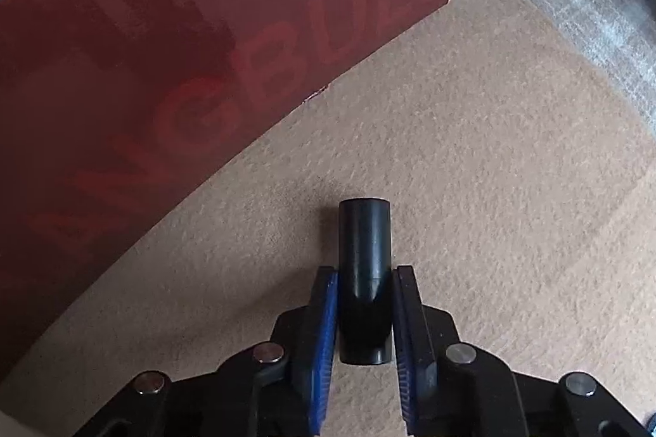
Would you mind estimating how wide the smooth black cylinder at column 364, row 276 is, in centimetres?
1.5 centimetres.
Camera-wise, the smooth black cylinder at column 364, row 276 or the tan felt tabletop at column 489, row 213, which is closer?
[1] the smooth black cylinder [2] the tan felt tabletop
1
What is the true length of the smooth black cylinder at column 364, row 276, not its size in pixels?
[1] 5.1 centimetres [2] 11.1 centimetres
1
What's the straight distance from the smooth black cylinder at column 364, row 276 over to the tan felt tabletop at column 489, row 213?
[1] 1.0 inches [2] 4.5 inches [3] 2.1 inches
3
